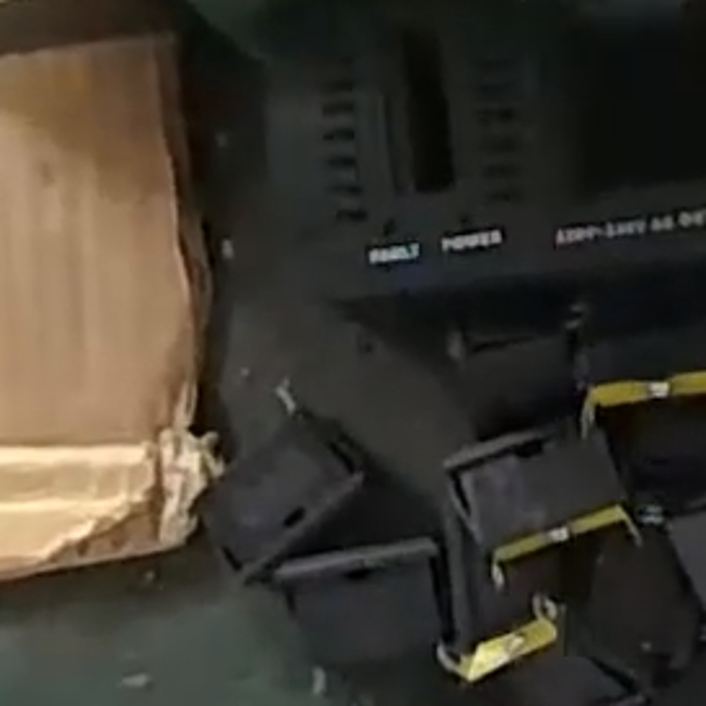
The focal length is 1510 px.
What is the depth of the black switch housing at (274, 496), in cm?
32.1
